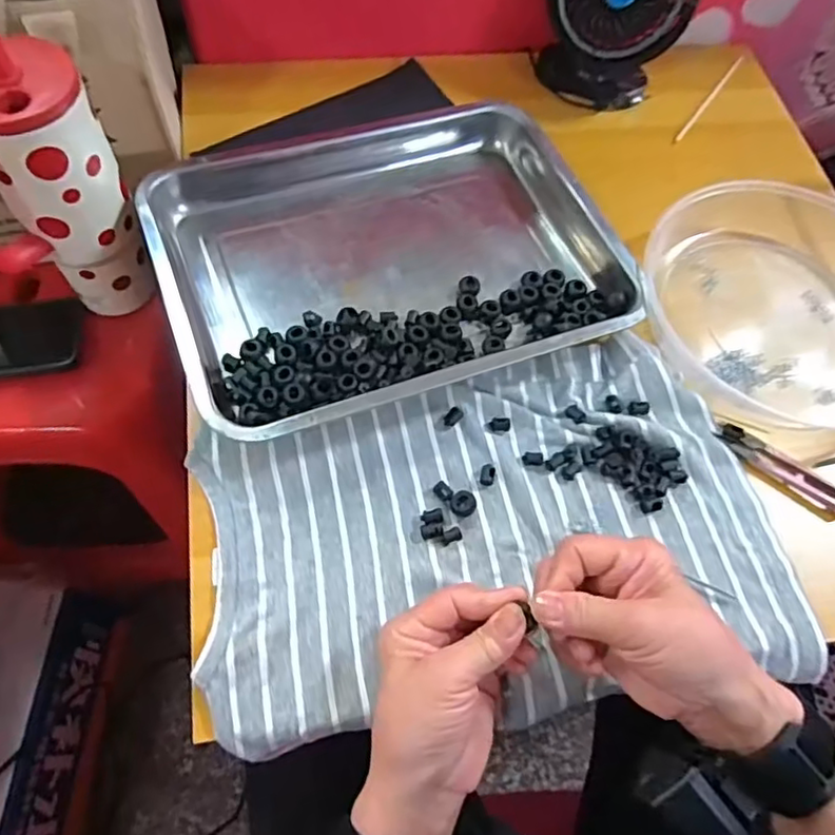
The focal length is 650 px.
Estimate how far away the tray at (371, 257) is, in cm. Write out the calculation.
Opposite edges: (171, 328), (593, 202)
Actual size ~ 34.9 cm
Apparent size = sqrt((593 - 171)**2 + (328 - 202)**2) = 440 px
Distance = focal length * actual size / apparent size = 650 * 34.9 / 440 = 51.6 cm
